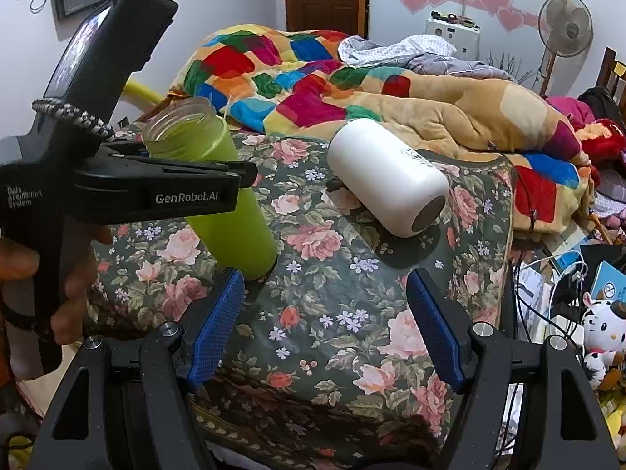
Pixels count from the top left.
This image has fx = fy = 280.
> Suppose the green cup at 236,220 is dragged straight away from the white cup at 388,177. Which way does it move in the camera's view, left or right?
left
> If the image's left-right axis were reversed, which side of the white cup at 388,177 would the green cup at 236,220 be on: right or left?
right
